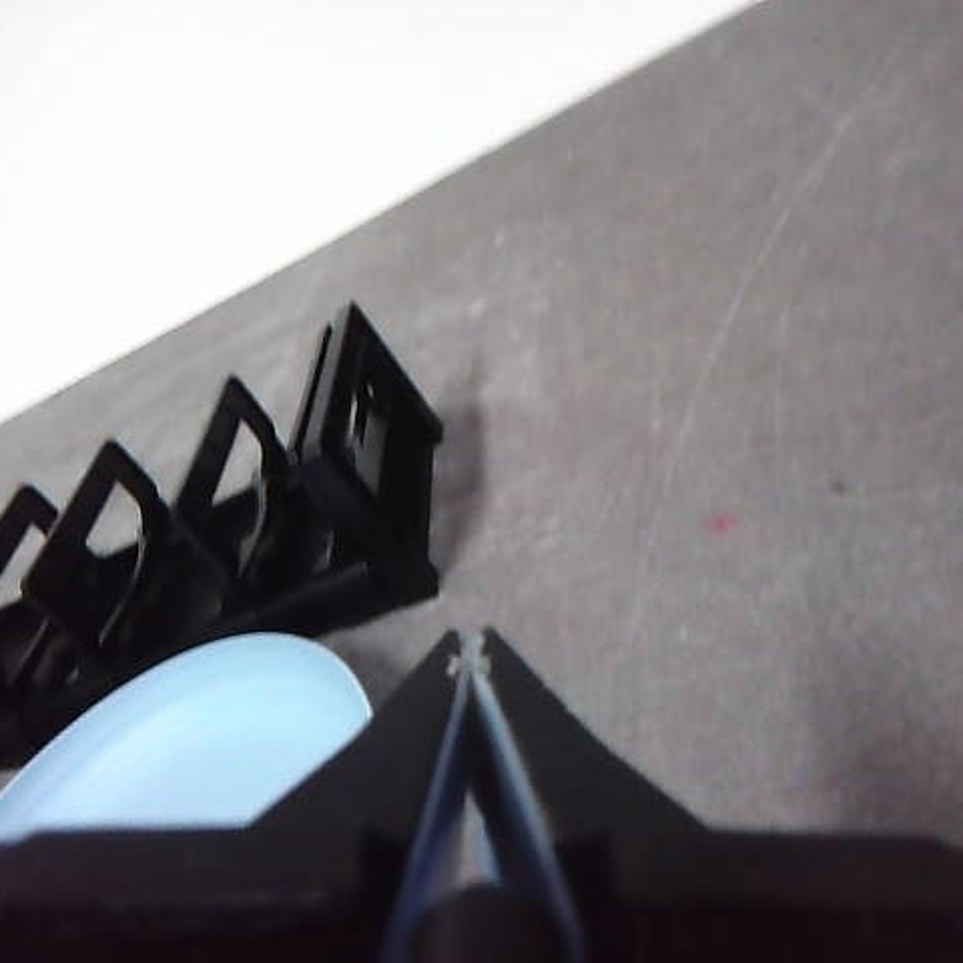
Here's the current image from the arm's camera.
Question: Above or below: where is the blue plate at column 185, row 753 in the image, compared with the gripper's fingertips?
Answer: below

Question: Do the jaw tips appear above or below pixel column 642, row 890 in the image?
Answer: above

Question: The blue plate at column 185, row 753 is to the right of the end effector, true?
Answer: nope

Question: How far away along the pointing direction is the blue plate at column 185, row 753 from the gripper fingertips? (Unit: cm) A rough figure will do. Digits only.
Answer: 16

